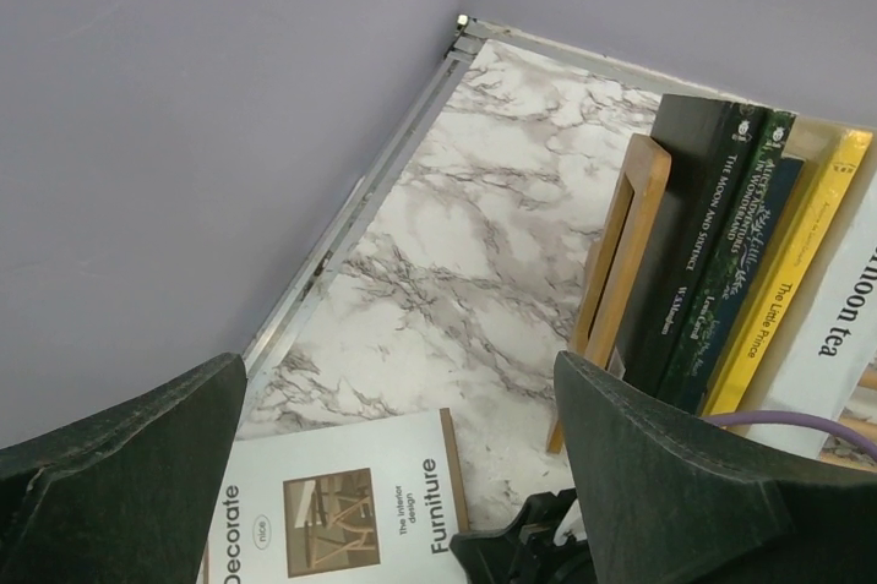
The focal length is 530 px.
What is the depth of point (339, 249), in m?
0.587
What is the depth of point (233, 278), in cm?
49.7
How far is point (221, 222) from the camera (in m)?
0.447
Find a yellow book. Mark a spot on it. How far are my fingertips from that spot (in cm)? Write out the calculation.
Where the fingertips would meet: pixel (397, 363), depth ≈ 14.9 cm
Yellow book: pixel (828, 143), depth ≈ 26.8 cm
Forward = object depth − fingertip depth = 26.8 − 14.9 = 11.9 cm
Right of the fingertips ≈ 21.4 cm
Down from the fingertips ≈ -9.7 cm
Straight-line distance = √(forward² + right² + down²) = √(11.9² + 21.4² + (-9.7)²) = 26.3 cm
